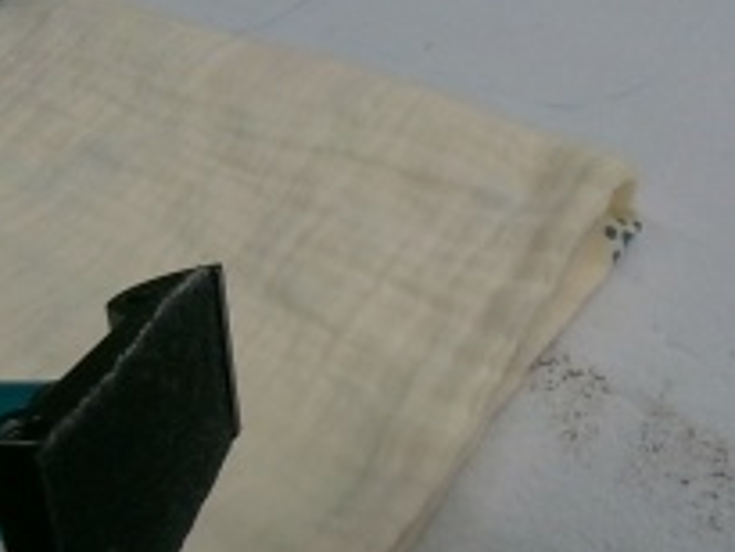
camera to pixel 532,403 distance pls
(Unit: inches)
Around 6.6 in.
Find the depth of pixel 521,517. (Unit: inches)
It's roughly 5.9 in from the lens.
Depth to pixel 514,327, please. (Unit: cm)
It's about 18.1 cm away.
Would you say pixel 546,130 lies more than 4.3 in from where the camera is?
yes
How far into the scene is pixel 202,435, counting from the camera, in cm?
Close to 9.5 cm.
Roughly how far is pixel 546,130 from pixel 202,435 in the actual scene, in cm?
Close to 16.6 cm.
